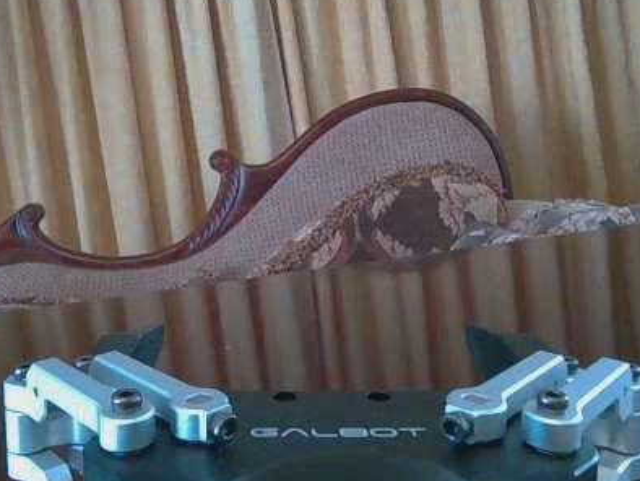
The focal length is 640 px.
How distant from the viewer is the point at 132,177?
2.232m

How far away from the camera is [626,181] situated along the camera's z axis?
2.445 meters

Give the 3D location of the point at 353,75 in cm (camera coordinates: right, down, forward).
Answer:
(12.3, -61.4, 233.2)

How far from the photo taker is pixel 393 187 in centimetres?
155.1

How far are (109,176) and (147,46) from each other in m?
0.486

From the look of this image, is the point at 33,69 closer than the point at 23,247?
No

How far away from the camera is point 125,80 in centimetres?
219.6

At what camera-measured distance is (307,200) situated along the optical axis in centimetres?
173.9

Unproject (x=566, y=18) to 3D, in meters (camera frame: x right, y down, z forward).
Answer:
(0.900, -0.814, 2.310)

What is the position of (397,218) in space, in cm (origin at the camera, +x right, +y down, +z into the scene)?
(18.3, -5.5, 153.5)

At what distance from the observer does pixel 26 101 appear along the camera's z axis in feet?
7.133

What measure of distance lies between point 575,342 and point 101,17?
2.178 meters

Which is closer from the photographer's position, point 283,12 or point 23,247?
point 23,247

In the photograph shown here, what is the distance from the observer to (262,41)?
219.8cm

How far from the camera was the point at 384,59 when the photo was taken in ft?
7.521

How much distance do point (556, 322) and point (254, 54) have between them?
1.941m

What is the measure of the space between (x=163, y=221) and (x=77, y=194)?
0.325 m

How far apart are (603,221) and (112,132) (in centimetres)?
165.4

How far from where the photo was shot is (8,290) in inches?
65.66

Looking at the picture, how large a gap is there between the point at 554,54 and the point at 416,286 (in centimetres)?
210.7
